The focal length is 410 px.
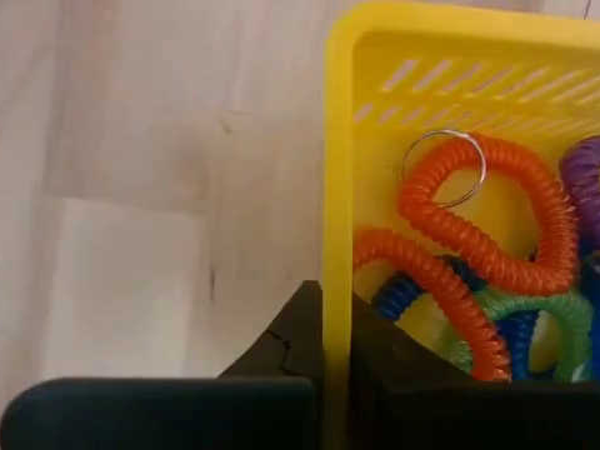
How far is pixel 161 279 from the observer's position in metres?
0.123

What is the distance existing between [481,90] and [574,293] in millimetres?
66

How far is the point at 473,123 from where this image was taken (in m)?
0.119

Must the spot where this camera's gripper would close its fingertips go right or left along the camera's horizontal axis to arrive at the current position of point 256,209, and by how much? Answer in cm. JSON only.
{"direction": "left", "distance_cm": 2.1}

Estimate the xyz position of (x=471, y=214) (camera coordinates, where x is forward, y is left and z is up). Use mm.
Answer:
(128, -54, 3)

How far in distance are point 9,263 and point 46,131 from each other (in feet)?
0.132

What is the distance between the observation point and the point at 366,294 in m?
0.122

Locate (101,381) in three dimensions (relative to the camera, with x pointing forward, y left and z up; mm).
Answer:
(34, 17, -14)

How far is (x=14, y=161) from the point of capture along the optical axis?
0.372 ft

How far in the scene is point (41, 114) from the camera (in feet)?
0.371

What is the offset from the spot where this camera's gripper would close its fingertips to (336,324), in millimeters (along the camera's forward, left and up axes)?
(-39, 1, 2)

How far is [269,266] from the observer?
12.8 cm

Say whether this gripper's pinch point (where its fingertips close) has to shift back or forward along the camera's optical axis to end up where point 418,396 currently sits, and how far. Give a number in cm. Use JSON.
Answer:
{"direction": "back", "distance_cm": 6.2}

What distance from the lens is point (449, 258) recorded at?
120mm

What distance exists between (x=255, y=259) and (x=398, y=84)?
6.6 cm

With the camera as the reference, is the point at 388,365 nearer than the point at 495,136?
Yes

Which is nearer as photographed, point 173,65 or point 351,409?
point 351,409

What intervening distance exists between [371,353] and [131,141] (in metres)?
0.092

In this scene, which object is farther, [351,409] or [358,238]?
[358,238]

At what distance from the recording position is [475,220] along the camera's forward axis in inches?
5.05

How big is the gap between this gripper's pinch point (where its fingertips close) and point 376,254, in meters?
0.019

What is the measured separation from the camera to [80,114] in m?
0.115

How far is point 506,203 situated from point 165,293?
11.1 cm

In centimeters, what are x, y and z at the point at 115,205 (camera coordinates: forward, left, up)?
(11.9, 5.5, 0.6)

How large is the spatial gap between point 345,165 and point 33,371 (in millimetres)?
117
